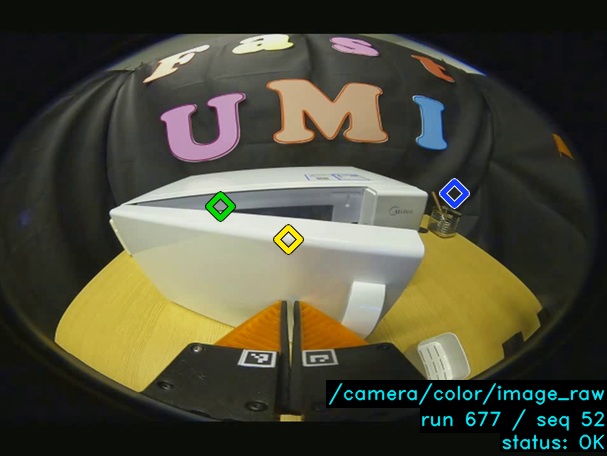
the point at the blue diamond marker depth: 52.8 centimetres
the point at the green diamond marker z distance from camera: 21.6 centimetres
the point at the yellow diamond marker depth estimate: 11.7 centimetres
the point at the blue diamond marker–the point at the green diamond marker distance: 68.3 centimetres
